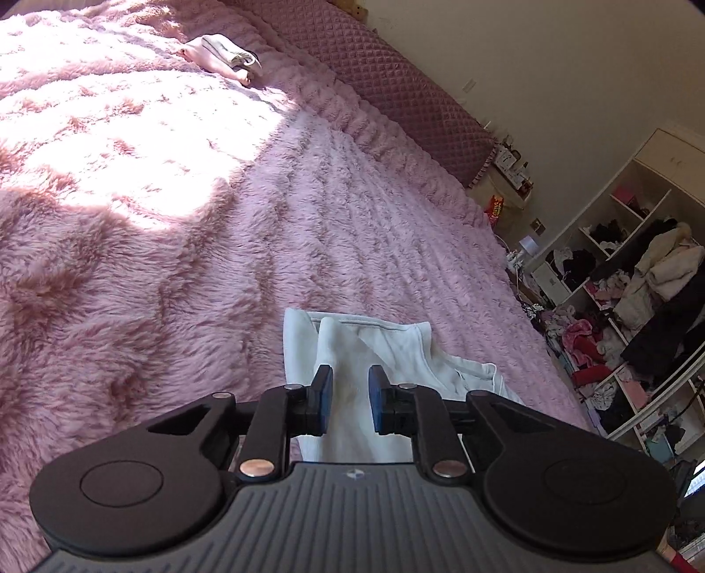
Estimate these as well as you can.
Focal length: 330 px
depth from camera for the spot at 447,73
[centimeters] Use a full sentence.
The estimated depth of the spot at 447,73 from the camera is 173 centimeters.

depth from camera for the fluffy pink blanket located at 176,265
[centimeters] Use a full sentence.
The estimated depth of the fluffy pink blanket located at 176,265 from the camera is 23 centimeters.

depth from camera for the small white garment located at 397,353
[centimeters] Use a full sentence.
The estimated depth of the small white garment located at 397,353 from the camera is 36 centimeters.

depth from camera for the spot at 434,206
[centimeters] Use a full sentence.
The estimated depth of the spot at 434,206 from the camera is 143 centimeters.

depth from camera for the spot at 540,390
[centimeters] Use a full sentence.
The estimated depth of the spot at 540,390 from the camera is 63 centimeters.

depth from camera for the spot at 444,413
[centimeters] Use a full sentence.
The estimated depth of the spot at 444,413 from the camera is 9 centimeters.

